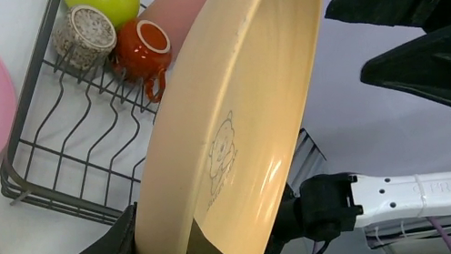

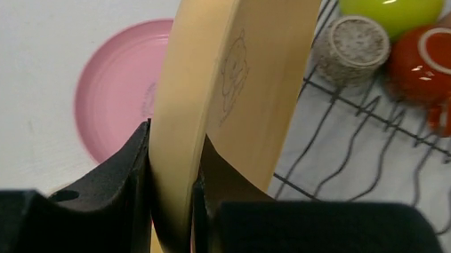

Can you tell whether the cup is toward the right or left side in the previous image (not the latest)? Left
